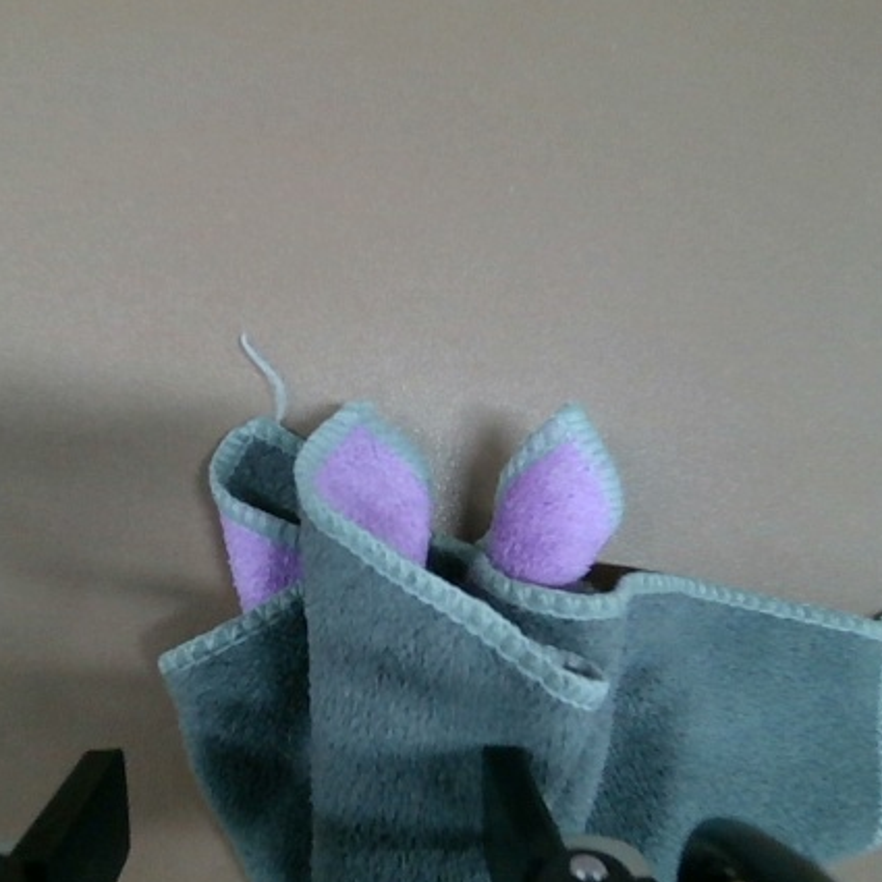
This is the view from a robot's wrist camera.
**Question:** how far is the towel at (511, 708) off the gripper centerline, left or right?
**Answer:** The left/right displacement of the towel at (511, 708) relative to the tool tip is 4cm right.

